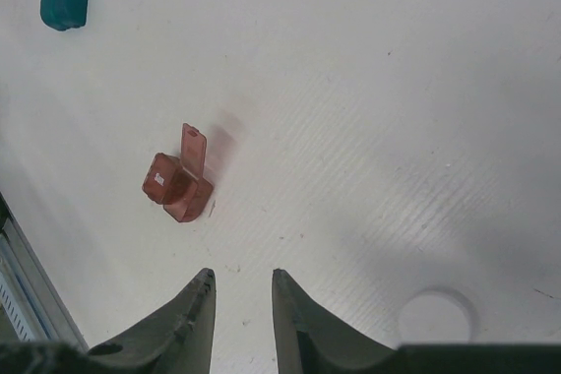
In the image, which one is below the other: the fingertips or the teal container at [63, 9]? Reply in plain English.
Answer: The fingertips appear below the teal container at [63, 9] in the image.
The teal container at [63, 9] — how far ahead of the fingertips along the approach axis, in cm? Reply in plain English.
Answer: The teal container at [63, 9] lies ahead of the gripper tips, along the gripper axis, by 36.3 cm.
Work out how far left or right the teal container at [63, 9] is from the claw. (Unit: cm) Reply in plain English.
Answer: The lateral shift required before the jaws line up with the teal container at [63, 9] is 19.8 cm to the left.
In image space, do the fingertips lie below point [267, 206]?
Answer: Yes.
